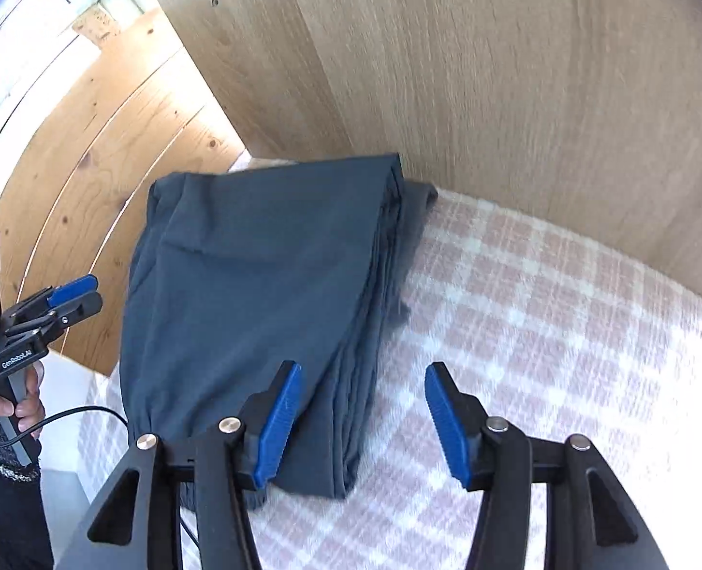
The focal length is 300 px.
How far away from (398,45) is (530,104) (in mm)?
125

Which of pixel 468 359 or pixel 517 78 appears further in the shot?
pixel 468 359

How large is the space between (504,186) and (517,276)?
0.327 ft

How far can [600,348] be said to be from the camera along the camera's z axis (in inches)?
8.29

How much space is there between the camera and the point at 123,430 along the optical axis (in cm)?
38.3

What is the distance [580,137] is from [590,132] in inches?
0.47

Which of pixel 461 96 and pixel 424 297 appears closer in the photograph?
pixel 461 96

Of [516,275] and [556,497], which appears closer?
[556,497]

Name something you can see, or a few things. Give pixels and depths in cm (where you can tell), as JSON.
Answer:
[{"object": "pink-and-white checked blanket", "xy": [531, 306], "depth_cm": 25.4}, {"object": "dark blue garment", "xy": [245, 277]}]

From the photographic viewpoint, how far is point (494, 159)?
261mm

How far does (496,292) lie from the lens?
0.272 meters

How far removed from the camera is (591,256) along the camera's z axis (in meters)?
0.243

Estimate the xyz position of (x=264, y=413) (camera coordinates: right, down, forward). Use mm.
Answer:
(-26, 39, 82)

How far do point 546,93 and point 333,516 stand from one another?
0.438m

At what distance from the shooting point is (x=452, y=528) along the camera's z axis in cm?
19.7

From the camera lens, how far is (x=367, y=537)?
0.218 meters

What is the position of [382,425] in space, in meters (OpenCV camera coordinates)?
(0.029, 0.135, 0.262)

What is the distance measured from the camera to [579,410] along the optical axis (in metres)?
0.199
